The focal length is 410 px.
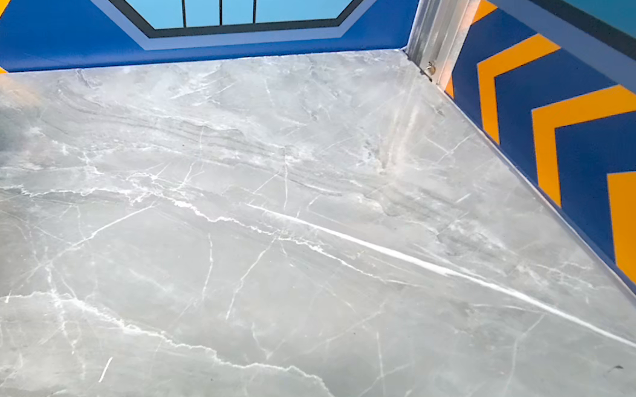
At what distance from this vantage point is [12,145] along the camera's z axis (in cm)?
26.6

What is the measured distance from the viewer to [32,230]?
0.216 metres

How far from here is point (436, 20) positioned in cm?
47.4

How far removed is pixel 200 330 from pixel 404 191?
0.168 metres

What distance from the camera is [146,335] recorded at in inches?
7.36

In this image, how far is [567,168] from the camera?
1.243 ft

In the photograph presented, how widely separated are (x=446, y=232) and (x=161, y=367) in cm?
18.7

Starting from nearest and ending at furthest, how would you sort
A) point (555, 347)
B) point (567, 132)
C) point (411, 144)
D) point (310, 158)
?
point (555, 347)
point (310, 158)
point (411, 144)
point (567, 132)

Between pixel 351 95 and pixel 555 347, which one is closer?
pixel 555 347

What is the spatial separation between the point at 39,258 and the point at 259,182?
146mm

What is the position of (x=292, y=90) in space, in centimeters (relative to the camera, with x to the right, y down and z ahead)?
(-2.7, -9.0, 37.4)

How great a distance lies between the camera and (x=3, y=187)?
236 mm

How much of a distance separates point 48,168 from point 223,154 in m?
0.126

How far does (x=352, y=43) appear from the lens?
48.5 centimetres

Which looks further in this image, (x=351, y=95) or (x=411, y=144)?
(x=351, y=95)

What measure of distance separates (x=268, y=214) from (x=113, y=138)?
0.452 ft

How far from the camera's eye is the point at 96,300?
194 millimetres

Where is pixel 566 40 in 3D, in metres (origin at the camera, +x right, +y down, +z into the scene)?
(0.183, -0.112, 0.373)

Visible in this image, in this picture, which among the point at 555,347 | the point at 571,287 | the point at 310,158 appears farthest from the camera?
the point at 310,158

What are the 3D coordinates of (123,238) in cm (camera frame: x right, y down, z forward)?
(-11.8, 2.3, 22.5)

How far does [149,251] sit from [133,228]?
0.022 meters

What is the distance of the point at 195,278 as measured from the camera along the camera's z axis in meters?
0.216

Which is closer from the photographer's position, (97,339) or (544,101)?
(97,339)
